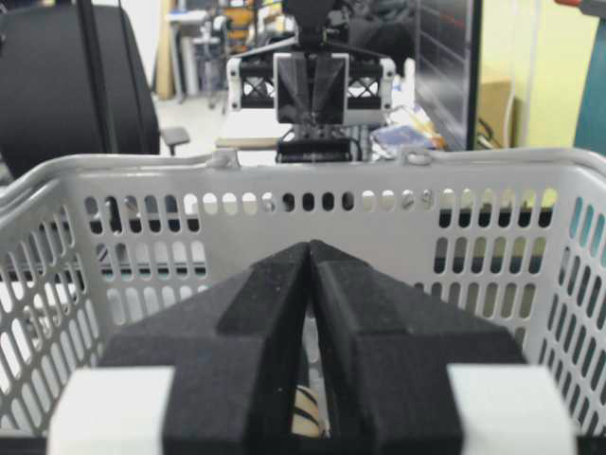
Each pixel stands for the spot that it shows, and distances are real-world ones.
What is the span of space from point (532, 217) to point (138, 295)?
0.269 meters

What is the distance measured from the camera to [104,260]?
418 mm

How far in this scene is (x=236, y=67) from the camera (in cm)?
49.1

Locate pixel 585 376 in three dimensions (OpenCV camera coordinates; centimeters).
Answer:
(16.2, 7.9, 34.7)

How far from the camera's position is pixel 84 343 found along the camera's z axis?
0.390m

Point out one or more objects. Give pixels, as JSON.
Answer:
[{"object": "basket", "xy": [285, 174]}]

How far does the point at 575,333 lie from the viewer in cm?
36.4

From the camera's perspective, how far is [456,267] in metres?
0.403

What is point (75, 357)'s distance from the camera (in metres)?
0.379

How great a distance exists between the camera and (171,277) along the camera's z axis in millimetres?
424

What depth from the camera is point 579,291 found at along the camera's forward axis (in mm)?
364

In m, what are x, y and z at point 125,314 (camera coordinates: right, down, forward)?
(-0.122, 0.055, 0.432)

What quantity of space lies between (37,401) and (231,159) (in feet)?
0.592
